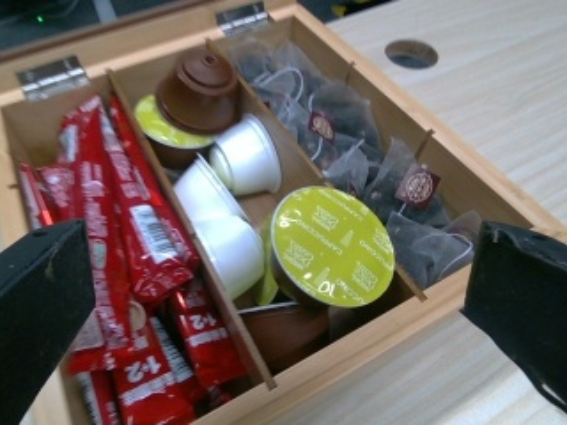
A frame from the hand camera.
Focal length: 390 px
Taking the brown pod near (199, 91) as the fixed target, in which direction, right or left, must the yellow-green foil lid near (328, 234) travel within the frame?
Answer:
left
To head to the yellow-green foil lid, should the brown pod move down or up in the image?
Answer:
down
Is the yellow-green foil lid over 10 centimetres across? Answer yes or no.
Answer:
no
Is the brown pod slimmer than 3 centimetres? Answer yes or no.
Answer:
no
